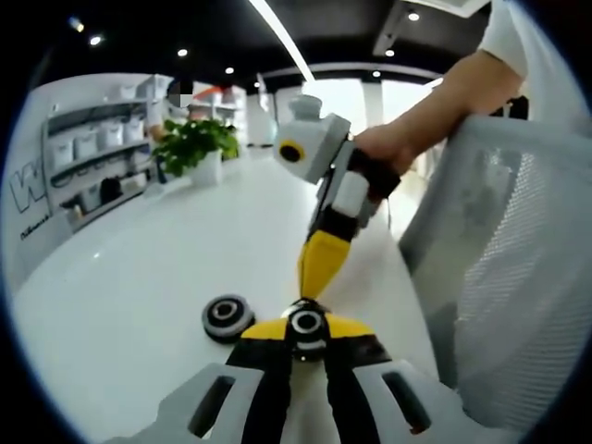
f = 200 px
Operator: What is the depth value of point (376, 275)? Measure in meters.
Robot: 0.186 meters
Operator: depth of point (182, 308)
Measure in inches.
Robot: 6.2 inches
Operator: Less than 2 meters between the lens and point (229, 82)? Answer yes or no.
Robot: no
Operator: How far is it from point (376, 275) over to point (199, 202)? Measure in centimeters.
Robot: 50.1 centimeters
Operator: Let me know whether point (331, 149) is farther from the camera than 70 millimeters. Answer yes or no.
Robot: yes
